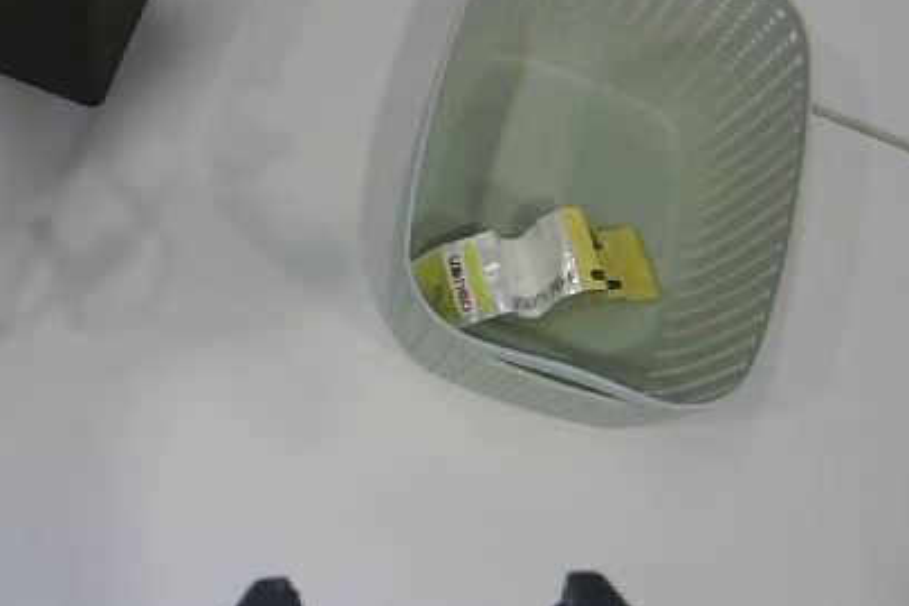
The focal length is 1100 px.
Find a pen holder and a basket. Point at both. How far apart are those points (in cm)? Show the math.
Pen holder: at (48, 21), depth ≈ 43.6 cm
Basket: at (616, 84), depth ≈ 55.0 cm
Offset across the image ≈ 24.3 cm
Depth offset = 55.0 - 43.6 = 11.4 cm
Total distance = √(offset across the image² + depth offset²) = √(24.3² + 11.4²) = 26.8 cm
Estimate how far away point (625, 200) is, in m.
0.54
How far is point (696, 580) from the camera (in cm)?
49.4
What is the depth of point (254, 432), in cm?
47.0
